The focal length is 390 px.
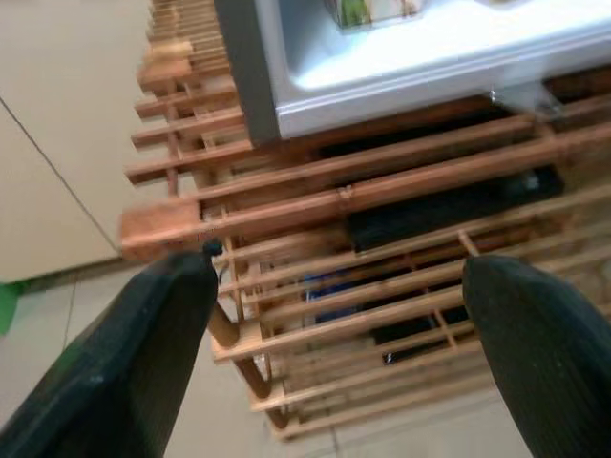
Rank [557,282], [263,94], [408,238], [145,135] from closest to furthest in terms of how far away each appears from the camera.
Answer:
1. [557,282]
2. [263,94]
3. [145,135]
4. [408,238]

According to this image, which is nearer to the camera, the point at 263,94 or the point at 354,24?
the point at 263,94

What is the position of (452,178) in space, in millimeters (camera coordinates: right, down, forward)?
(102, -35, 274)

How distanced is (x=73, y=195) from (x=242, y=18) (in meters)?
0.737

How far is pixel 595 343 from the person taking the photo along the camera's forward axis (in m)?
0.060

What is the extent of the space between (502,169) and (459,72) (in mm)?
80

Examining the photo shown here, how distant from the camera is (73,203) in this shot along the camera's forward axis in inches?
32.15

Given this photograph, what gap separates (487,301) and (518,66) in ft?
0.907

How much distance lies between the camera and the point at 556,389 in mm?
66

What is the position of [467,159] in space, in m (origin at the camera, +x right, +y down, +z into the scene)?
(0.113, -0.049, 0.276)

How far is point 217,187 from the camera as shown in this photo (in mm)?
270

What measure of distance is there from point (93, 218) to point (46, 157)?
16.6 centimetres

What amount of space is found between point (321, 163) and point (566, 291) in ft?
0.725

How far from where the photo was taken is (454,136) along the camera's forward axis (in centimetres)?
28.8

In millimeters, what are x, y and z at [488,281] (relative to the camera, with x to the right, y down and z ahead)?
(41, 13, 89)

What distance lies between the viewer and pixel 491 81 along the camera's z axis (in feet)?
0.979

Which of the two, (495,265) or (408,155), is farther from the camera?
(408,155)

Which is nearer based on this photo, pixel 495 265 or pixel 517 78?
pixel 495 265

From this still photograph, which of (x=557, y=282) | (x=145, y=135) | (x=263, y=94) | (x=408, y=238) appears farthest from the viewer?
(x=408, y=238)

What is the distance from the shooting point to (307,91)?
278mm

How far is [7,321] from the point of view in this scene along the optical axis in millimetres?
937

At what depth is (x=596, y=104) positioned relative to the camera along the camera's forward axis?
28.6cm

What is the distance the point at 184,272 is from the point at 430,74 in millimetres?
266
